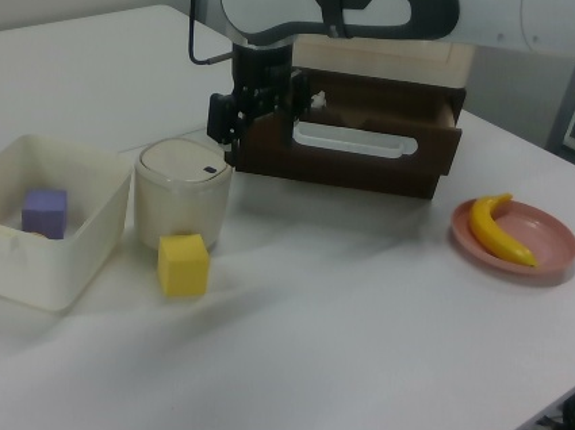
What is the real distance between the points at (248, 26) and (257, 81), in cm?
17.5
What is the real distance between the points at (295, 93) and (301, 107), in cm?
2.0
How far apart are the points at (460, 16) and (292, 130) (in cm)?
41.1
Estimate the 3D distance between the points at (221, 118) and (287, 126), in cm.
12.5
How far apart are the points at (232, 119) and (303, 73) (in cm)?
11.0
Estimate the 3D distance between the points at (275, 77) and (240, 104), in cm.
5.7
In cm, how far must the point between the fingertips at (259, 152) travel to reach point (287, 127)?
5.0
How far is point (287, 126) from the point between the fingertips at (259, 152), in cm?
5.1
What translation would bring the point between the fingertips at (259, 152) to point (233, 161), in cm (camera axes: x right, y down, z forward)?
-3.6, 1.4, -3.3
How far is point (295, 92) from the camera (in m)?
1.08
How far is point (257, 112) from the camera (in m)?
1.03
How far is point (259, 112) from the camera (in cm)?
103.9
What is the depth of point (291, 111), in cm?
106.9
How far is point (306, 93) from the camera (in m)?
1.07
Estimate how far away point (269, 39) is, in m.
0.82
